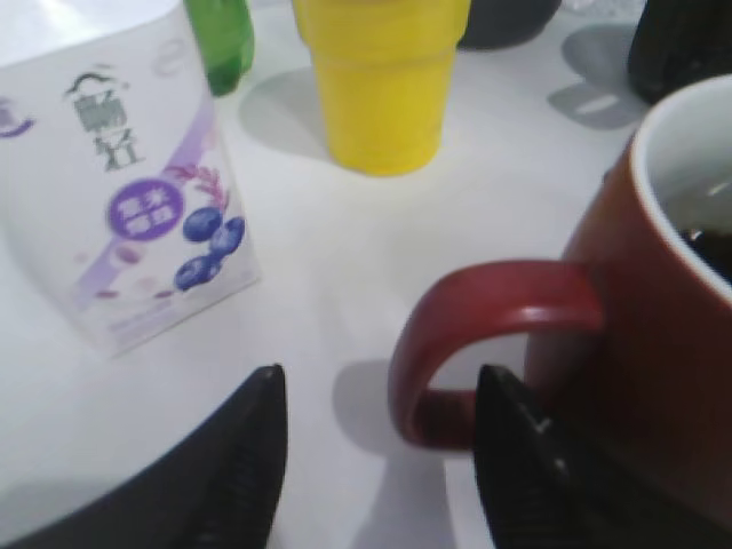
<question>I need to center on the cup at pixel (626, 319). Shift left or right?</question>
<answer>right</answer>
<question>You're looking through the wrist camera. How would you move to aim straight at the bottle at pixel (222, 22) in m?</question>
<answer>0.069 metres to the left and 0.082 metres up</answer>
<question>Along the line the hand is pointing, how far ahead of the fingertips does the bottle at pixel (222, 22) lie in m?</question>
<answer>~0.176 metres</answer>
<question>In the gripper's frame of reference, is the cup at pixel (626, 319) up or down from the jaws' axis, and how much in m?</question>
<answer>0.032 metres up</answer>
